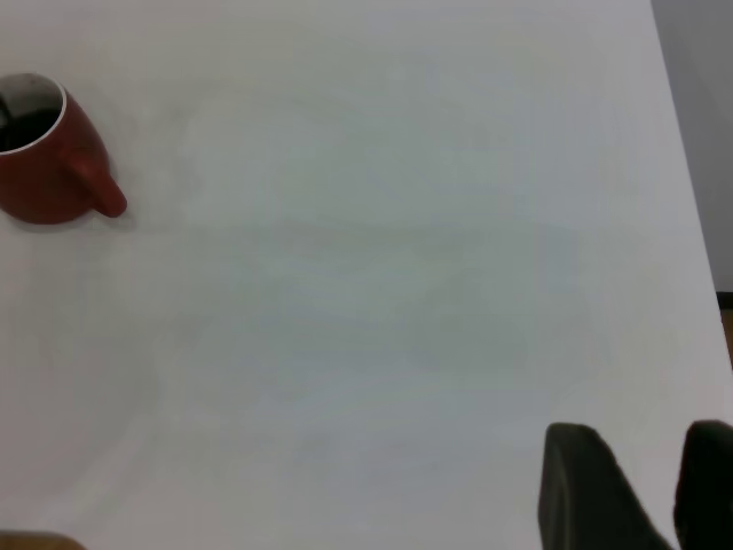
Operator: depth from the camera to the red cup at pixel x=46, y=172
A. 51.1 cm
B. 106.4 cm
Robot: A
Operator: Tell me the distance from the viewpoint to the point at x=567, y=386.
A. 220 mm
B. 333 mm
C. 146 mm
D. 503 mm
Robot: D
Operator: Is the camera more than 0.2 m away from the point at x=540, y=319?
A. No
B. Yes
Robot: B
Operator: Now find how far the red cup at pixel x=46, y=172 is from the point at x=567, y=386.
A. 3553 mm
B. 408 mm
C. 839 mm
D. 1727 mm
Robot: B
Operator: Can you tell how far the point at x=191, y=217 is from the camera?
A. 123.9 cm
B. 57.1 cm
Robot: B
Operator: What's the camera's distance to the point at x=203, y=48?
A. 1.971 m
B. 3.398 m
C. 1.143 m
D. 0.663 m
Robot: D
